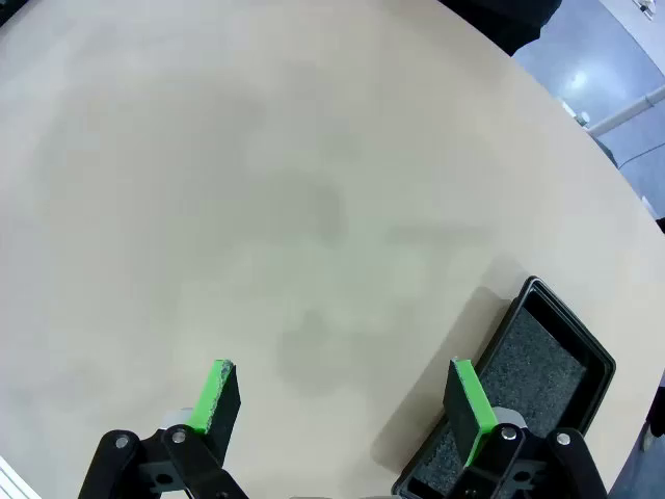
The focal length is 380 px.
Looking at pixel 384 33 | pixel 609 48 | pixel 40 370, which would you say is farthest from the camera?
pixel 609 48

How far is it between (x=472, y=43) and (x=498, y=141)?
11.3 centimetres

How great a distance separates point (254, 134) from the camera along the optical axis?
0.260m

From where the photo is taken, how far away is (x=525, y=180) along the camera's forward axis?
0.296 meters

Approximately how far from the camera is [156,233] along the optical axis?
0.239 m

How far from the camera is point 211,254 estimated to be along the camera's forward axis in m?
0.244

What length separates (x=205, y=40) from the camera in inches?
10.45

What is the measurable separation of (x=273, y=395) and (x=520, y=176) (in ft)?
0.879

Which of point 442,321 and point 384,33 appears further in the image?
point 384,33

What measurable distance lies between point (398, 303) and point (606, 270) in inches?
8.99

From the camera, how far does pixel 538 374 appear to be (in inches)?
10.42

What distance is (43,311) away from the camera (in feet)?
0.704

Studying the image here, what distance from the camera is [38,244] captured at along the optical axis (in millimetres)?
220

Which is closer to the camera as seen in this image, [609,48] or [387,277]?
[387,277]

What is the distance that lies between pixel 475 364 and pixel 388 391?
0.072 metres

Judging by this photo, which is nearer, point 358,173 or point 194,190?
point 194,190

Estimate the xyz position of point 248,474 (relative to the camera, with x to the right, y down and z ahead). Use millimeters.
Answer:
(-60, 152, 225)

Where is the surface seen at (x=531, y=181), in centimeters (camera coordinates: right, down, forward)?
(17.6, -6.7, 29.8)

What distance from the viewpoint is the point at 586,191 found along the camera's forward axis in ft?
1.017

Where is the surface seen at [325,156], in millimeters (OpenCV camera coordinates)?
(-6, -73, 267)

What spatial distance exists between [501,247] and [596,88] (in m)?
1.693

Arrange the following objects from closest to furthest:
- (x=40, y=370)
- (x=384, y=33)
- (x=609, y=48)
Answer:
(x=40, y=370), (x=384, y=33), (x=609, y=48)

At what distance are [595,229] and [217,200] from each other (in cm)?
34.4
